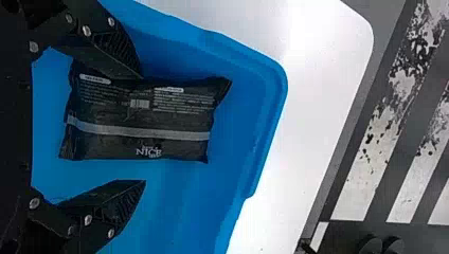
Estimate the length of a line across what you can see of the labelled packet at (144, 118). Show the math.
Actual size ≈ 12.0 cm
Edge pixels: (66, 110), (211, 125)
Apparent size = √((211 − 66)² + (125 − 110)²) = 146 px
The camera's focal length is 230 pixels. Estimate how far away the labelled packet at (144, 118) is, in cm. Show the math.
Depth = focal length × actual size / apparent size = 230 × 12.0 / 146 = 18.9 cm
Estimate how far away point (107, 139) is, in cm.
18.7
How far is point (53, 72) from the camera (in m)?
0.182
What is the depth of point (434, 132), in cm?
191.0
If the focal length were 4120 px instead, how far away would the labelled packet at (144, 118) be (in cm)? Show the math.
Depth = focal length × actual size / apparent size = 4120 × 12.0 / 146 = 338.6 cm
